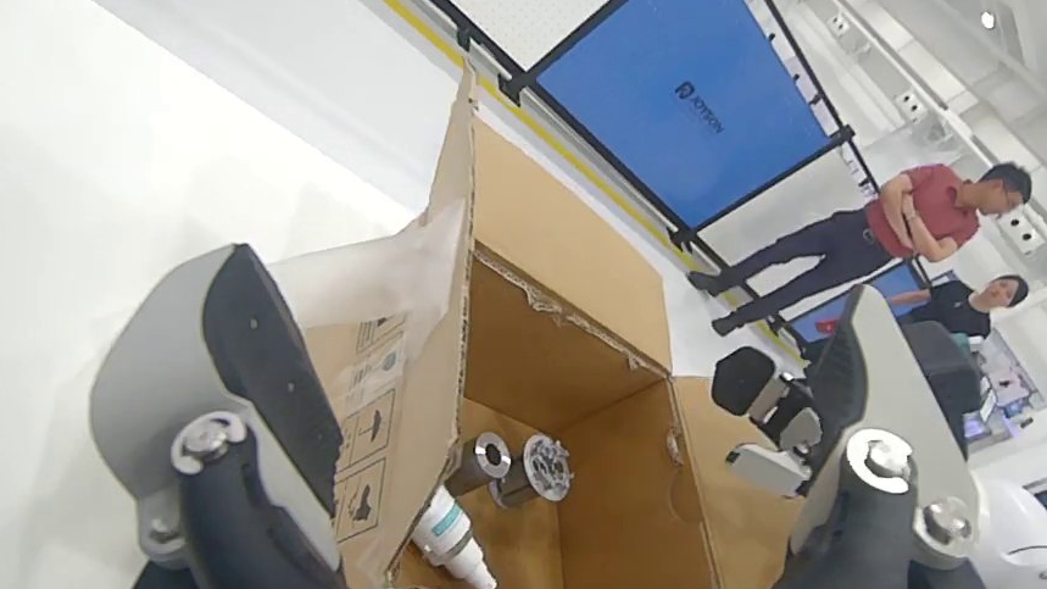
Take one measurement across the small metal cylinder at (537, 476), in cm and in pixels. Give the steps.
True span ≈ 7.1 cm
Opposite edges: (512, 508), (563, 447)
Span in the image = √((563 − 512)² + (508 − 447)²) = 80 px
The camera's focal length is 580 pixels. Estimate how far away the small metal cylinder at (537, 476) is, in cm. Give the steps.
Distance from the camera = focal length × true span / span in the image = 580 × 7.1 / 80 = 51.5 cm
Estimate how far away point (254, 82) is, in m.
1.467
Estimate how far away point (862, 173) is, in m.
3.290
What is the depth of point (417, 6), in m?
2.455
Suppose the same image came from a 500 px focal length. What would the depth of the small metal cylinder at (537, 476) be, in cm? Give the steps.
Distance from the camera = focal length × true span / span in the image = 500 × 7.1 / 80 = 44.4 cm
